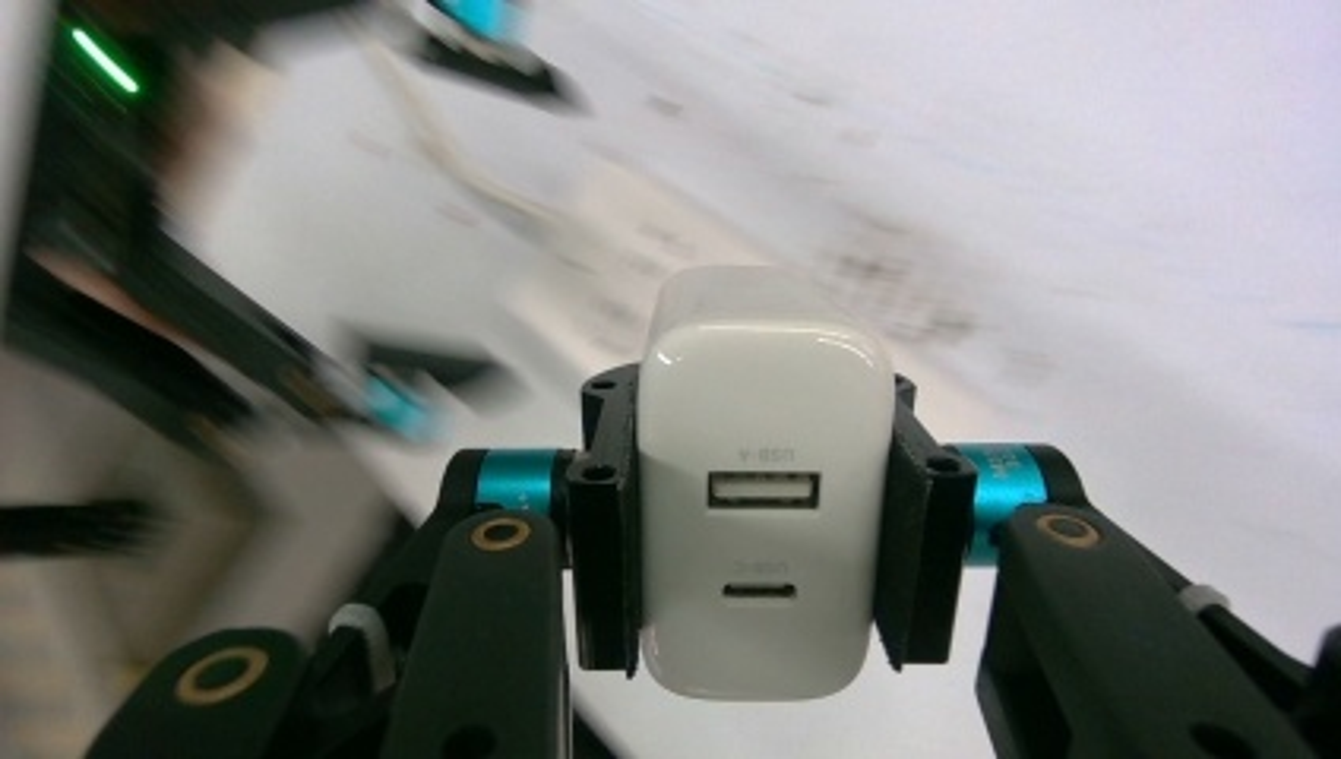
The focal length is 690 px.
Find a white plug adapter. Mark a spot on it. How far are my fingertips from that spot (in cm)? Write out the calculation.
Where the fingertips would meet: pixel (723, 431), depth ≈ 11.2 cm
White plug adapter: pixel (766, 374), depth ≈ 8.0 cm
Ahead = object depth - fingertip depth = 8.0 - 11.2 = -3.2 cm
Right of the fingertips ≈ 0.3 cm
Down from the fingertips ≈ -0.9 cm
Total distance = √(ahead² + right² + down²) = √((-3.2)² + 0.3² + (-0.9)²) = 3.3 cm
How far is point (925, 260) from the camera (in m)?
0.286
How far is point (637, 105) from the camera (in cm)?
35.0
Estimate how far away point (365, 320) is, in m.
0.405
